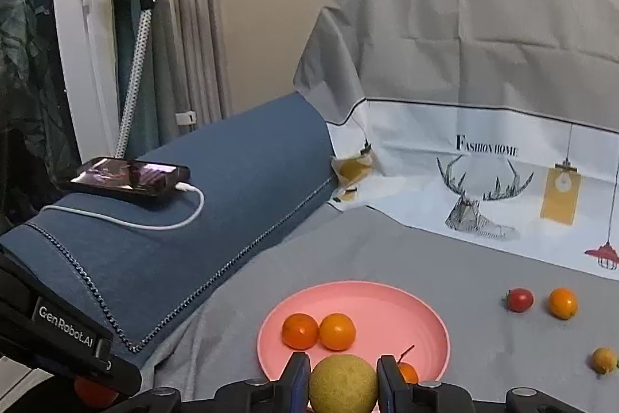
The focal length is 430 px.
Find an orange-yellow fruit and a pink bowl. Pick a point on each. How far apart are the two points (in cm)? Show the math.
Orange-yellow fruit: pixel (298, 331), depth ~ 44.7 cm
Pink bowl: pixel (391, 320), depth ~ 48.8 cm
Gap in the image plane ~ 10.2 cm
Depth gap = 48.8 - 44.7 = 4.1 cm
Distance = sqrt(gap in the image plane**2 + depth gap**2) = sqrt(10.2**2 + 4.1**2) = 11.0 cm
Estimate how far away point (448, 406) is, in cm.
8.7
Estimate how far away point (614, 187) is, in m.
0.643
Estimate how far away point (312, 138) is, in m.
0.712
